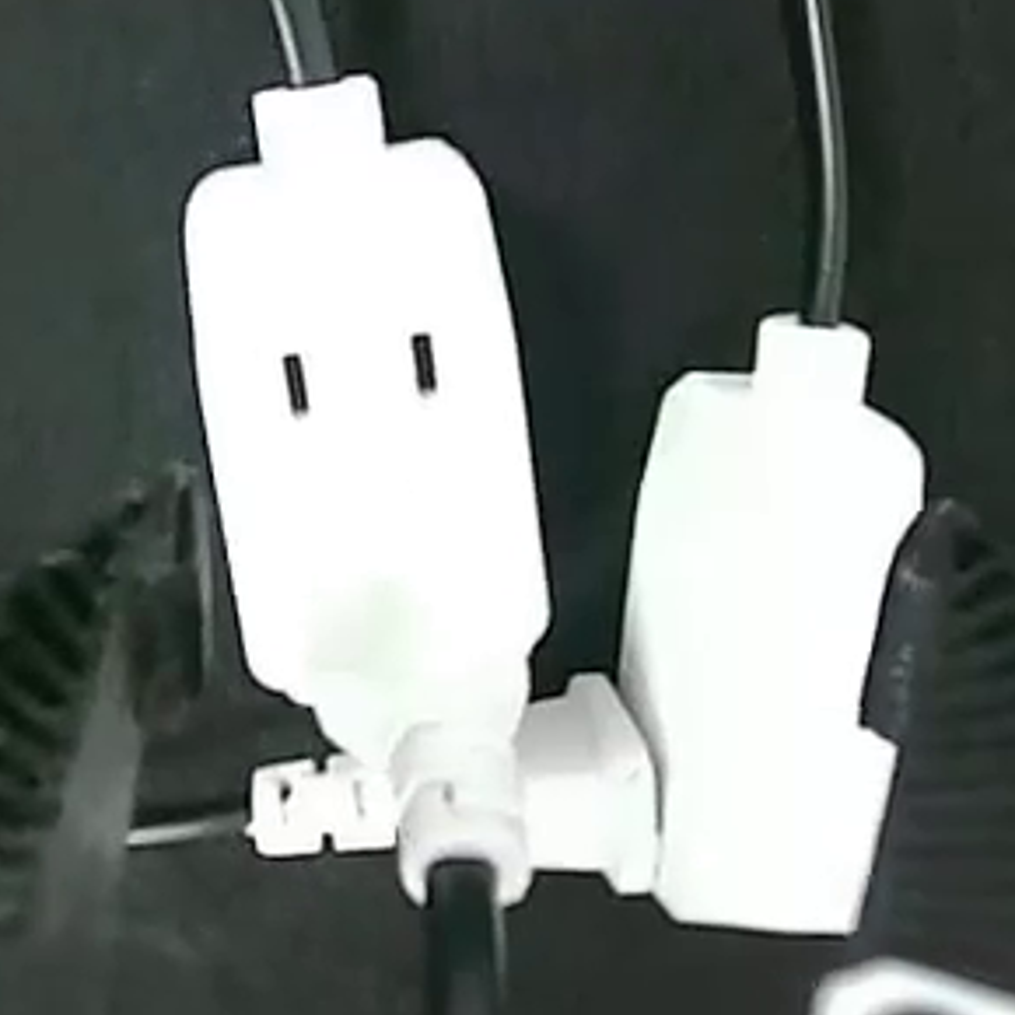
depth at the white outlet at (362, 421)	13.9 centimeters
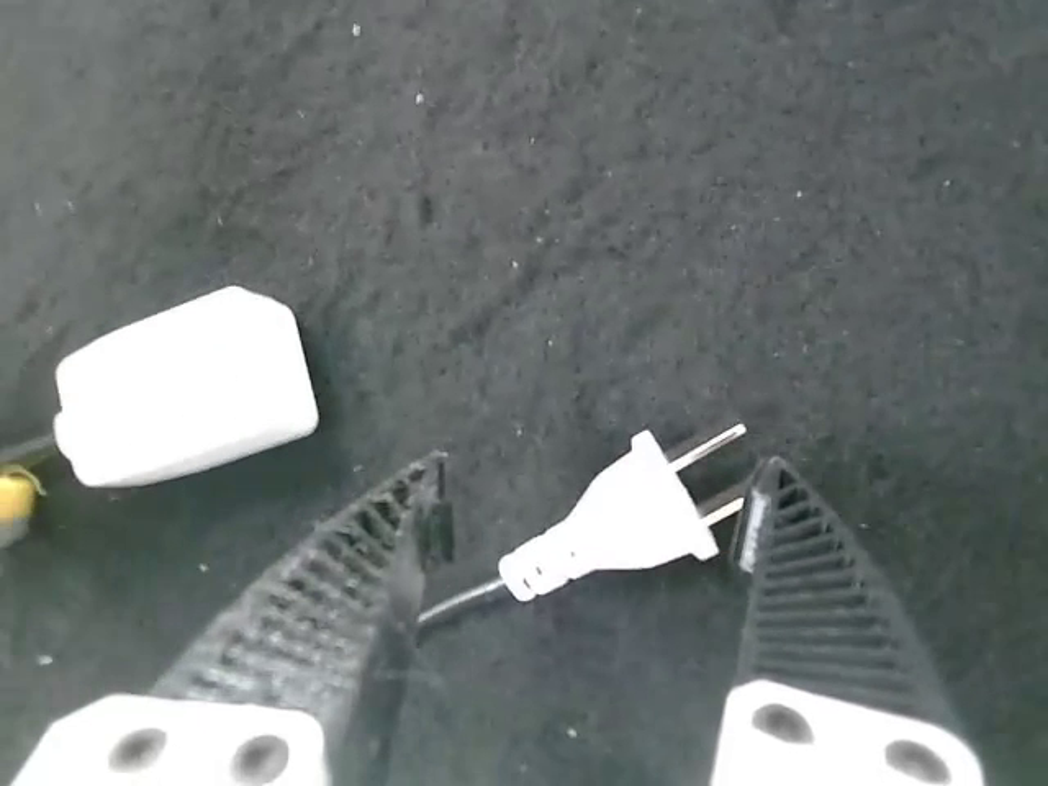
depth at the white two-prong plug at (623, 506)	13.8 centimeters
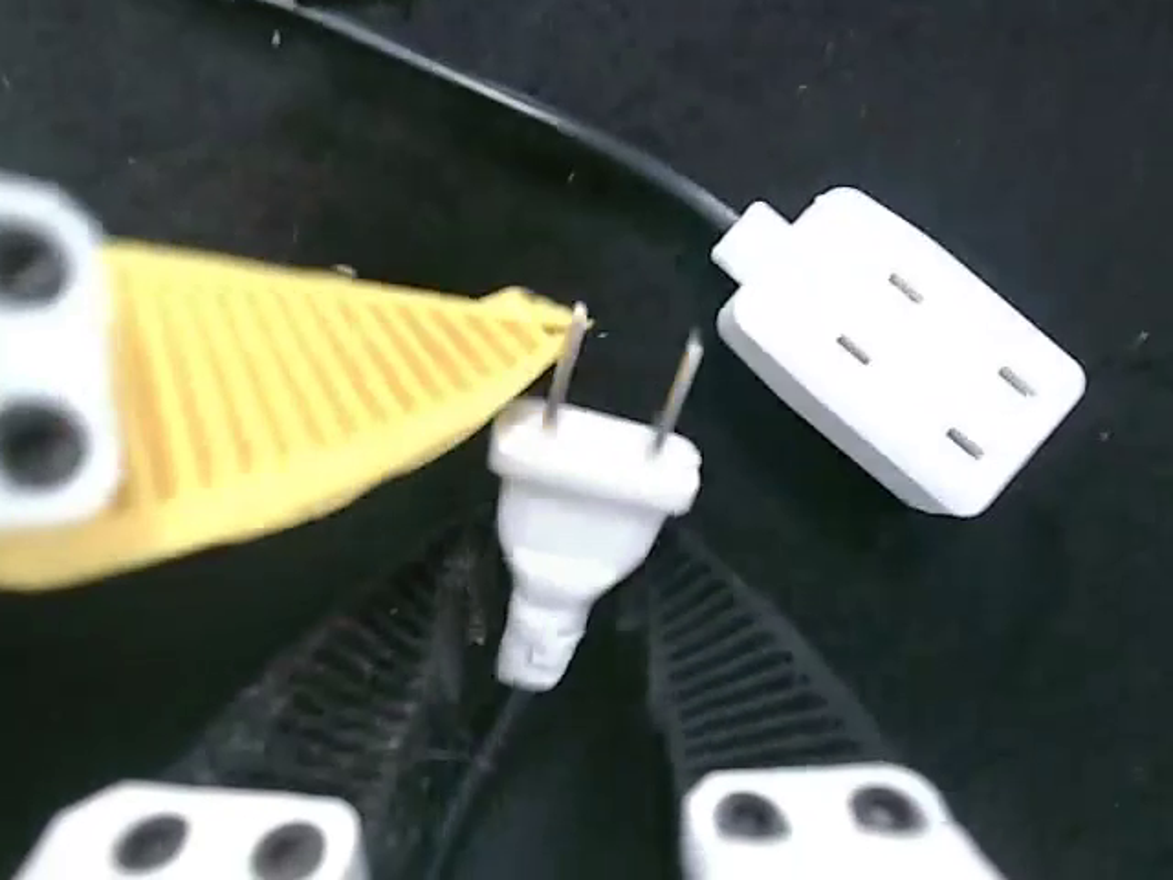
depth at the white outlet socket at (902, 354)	12.6 centimeters
